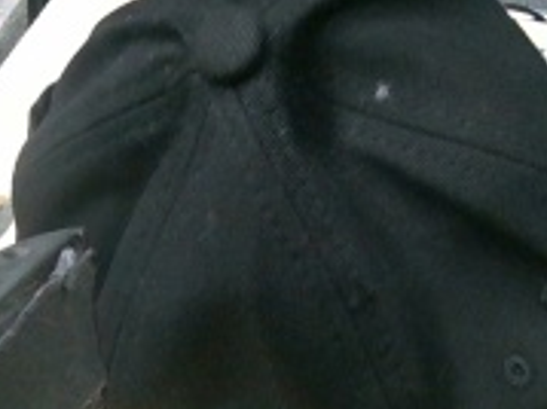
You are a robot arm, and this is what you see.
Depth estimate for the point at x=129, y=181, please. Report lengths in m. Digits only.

0.160

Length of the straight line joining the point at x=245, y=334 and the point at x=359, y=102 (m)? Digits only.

0.057

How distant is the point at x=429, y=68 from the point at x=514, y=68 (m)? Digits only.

0.025

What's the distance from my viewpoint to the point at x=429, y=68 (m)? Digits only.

0.154

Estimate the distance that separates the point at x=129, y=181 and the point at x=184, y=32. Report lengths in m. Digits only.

0.038

